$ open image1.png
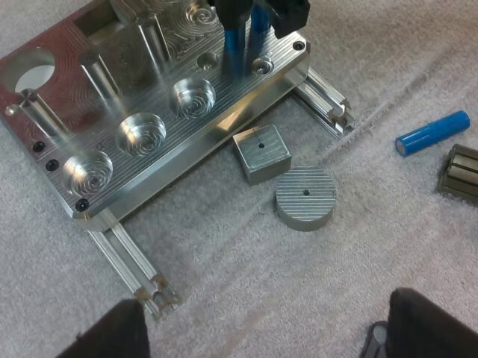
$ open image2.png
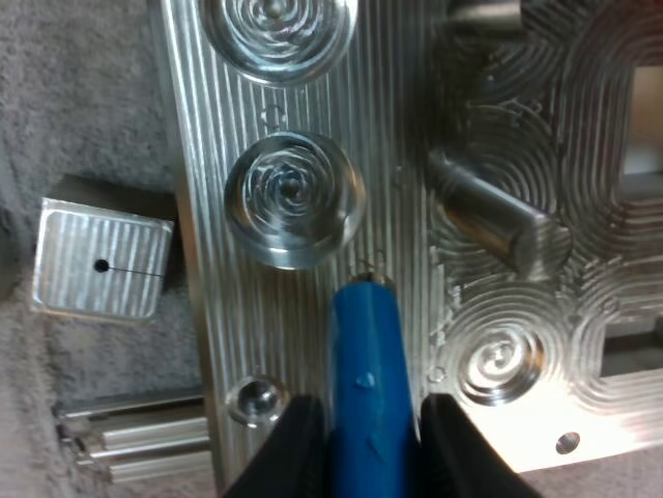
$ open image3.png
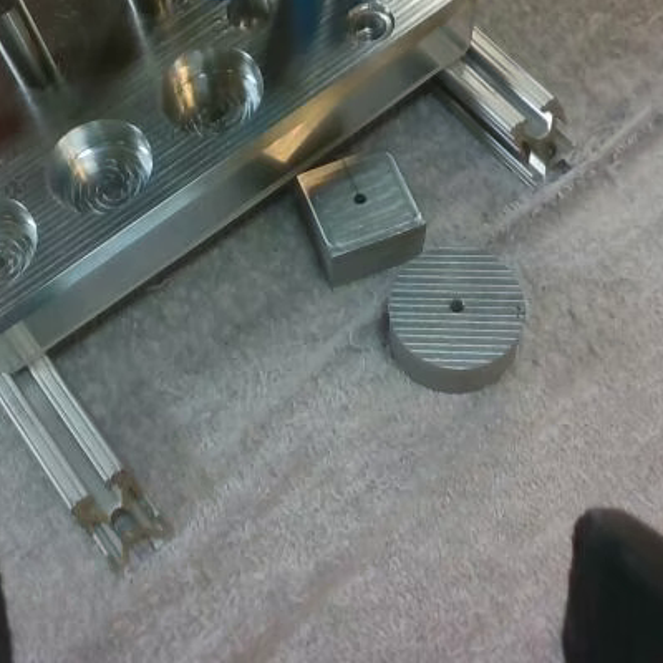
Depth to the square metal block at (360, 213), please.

39.2 cm

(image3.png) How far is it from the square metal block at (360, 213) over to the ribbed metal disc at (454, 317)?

5.6 cm

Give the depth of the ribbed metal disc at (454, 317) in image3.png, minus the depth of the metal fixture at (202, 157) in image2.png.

19.7 cm

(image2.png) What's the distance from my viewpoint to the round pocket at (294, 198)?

18.8 cm

